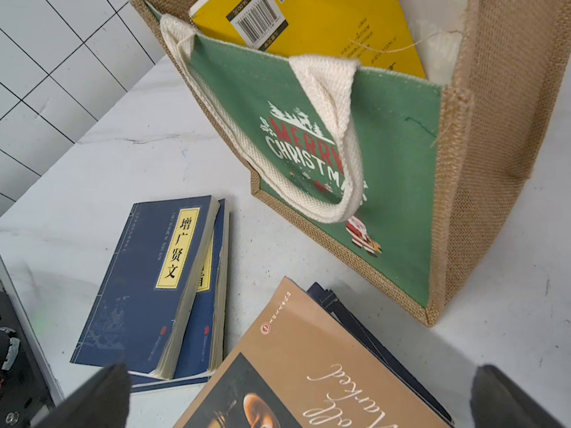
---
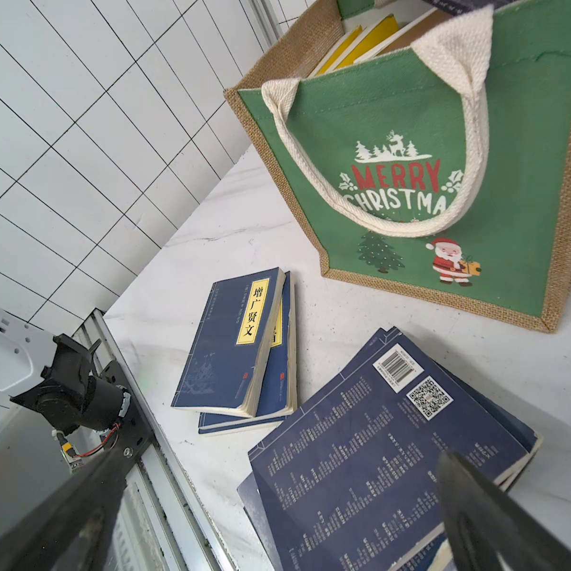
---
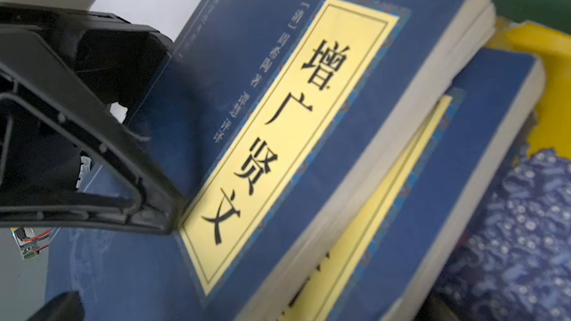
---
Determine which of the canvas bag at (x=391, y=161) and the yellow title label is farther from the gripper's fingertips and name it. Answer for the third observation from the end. the yellow title label
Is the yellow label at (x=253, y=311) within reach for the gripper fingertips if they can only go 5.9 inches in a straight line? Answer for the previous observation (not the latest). nope
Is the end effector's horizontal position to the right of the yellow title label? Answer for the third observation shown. nope
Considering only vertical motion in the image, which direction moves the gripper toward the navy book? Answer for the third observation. up
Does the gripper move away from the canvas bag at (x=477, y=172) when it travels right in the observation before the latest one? nope
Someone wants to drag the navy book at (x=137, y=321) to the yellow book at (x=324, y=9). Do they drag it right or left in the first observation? right
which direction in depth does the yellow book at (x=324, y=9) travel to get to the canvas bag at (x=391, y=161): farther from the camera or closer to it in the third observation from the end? closer
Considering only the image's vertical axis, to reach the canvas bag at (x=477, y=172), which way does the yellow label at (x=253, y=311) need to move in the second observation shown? up
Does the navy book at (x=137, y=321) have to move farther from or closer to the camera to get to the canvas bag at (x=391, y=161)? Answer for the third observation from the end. closer
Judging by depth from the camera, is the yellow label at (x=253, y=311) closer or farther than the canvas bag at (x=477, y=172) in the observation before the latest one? farther
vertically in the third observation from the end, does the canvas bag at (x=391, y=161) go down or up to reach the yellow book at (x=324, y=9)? up
